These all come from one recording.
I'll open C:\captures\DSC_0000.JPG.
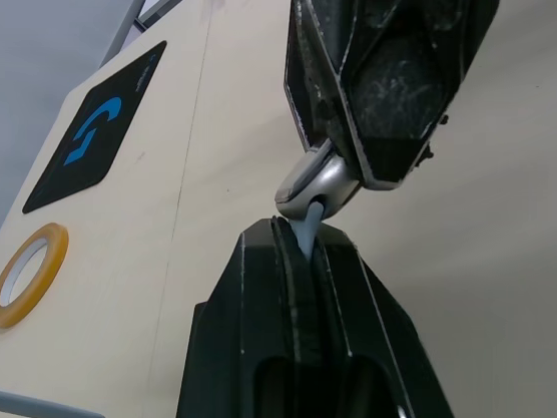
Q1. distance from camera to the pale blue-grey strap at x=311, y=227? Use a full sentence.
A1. The camera is separated from the pale blue-grey strap at x=311, y=227 by 7.6 cm.

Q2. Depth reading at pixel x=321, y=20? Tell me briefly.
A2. Along the camera's viewing axis, pixel x=321, y=20 is 6.3 cm out.

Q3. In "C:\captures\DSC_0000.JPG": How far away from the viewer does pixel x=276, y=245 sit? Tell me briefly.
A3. Pixel x=276, y=245 appears at a camera distance of 7.3 cm.

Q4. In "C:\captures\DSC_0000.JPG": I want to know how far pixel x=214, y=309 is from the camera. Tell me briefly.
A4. The camera depth at pixel x=214, y=309 is 6.3 cm.

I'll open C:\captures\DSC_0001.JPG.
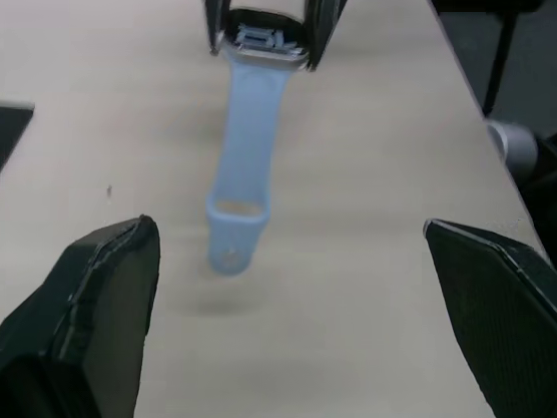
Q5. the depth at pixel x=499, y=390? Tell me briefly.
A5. The distance between the lens and pixel x=499, y=390 is 7.5 cm.

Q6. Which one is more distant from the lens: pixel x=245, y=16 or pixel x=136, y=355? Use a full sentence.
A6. Of pixel x=245, y=16 and pixel x=136, y=355, the more distant from the viewpoint is pixel x=245, y=16.

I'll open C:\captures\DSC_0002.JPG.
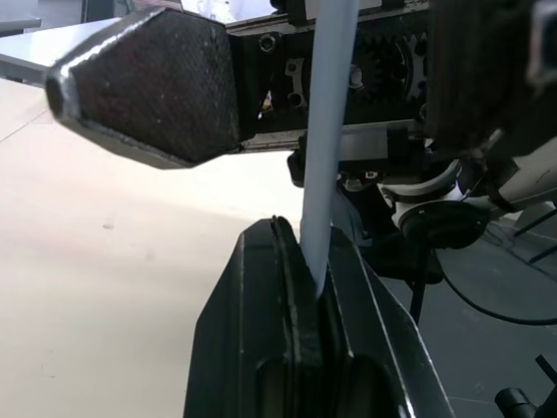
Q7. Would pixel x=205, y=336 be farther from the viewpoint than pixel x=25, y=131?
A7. no

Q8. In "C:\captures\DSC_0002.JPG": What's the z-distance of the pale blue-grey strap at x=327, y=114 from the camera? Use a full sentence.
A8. Along the camera's viewing axis, the pale blue-grey strap at x=327, y=114 is 6.2 cm out.

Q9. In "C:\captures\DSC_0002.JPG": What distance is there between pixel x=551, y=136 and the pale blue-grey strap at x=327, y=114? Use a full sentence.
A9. The distance from pixel x=551, y=136 to the pale blue-grey strap at x=327, y=114 is 4.8 cm.

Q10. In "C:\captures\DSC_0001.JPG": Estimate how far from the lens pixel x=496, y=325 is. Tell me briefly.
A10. The camera's distance to pixel x=496, y=325 comes out to 7.5 cm.

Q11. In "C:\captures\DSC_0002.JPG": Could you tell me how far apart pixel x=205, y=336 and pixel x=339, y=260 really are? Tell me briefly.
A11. Straight-line distance, pixel x=205, y=336 to pixel x=339, y=260: 2.7 cm.

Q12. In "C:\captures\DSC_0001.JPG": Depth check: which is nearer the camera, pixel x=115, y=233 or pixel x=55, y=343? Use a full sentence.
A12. Looking at pixel x=115, y=233 and pixel x=55, y=343, the camera sits closer to pixel x=55, y=343.

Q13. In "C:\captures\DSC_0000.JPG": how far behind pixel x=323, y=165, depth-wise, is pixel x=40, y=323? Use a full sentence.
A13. Along the viewing axis, pixel x=40, y=323 lies beyond pixel x=323, y=165 by 31.9 cm.

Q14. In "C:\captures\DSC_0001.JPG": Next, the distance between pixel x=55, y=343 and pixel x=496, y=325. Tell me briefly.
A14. The distance of pixel x=55, y=343 from pixel x=496, y=325 is about 7.4 cm.

